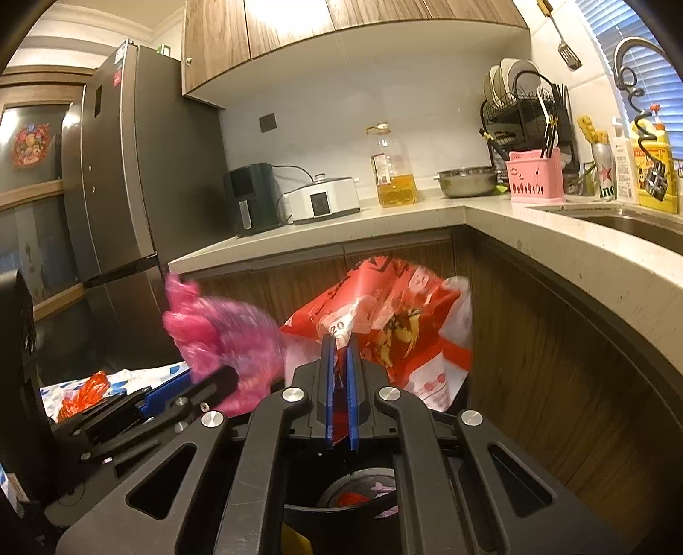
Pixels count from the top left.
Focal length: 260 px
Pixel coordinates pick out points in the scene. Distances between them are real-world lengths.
The distance separating the spot at pixel (531, 345) and the spot at pixel (508, 395) is roughly 0.170 m.
The distance from the spot at pixel (541, 183) to the spot at pixel (341, 187) is 0.661 m.
Seen from the camera, the spot at pixel (302, 235) lies at a depth of 0.700 m.
In this image, the depth of the spot at pixel (541, 183) is roughly 0.445 m.
The z-distance from the camera to the spot at pixel (341, 187) is 0.910 m.
The z-distance from the camera to the spot at pixel (508, 395) is 0.434 m.
